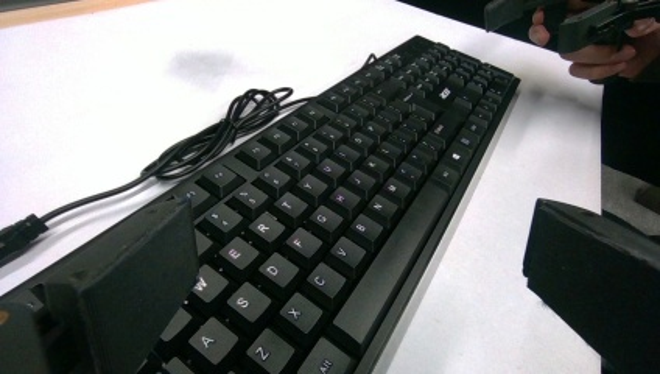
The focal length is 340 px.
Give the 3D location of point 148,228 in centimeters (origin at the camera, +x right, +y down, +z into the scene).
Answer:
(-3.9, 0.9, 7.2)

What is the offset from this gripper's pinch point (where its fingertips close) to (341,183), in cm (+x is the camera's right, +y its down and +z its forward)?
(-0.3, -1.0, 8.7)

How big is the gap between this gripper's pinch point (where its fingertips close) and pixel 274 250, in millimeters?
62

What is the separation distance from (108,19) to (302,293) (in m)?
0.37

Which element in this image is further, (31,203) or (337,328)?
(31,203)

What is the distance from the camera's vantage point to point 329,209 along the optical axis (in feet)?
0.60

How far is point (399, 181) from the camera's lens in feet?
0.67

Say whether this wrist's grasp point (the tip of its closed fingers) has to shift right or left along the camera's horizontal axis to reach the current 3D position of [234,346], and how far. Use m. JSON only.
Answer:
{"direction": "left", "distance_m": 0.045}

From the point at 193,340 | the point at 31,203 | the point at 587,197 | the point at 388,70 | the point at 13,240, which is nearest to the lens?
the point at 193,340

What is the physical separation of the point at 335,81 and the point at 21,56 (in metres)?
0.26

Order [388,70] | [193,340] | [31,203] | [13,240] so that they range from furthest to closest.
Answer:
[388,70]
[31,203]
[13,240]
[193,340]

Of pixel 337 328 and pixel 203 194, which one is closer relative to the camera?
pixel 337 328

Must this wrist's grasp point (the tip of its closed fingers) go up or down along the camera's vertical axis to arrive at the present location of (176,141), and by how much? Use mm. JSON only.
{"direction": "up", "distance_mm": 39}

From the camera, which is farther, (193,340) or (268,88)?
(268,88)

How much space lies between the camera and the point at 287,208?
0.17 m

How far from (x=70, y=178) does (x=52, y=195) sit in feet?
0.05

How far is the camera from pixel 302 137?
0.22 metres

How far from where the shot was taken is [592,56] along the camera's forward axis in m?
0.31

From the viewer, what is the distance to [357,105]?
25.9cm

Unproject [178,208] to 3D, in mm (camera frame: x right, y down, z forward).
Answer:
(-37, 5, 82)

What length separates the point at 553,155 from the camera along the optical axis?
28.8cm

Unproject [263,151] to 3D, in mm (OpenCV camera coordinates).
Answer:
(-39, -21, 200)

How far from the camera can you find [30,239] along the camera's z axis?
155mm

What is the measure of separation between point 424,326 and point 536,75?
38.1cm

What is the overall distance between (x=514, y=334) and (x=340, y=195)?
0.363 ft

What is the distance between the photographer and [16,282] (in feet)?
0.48

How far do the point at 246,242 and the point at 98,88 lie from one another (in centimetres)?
20.1
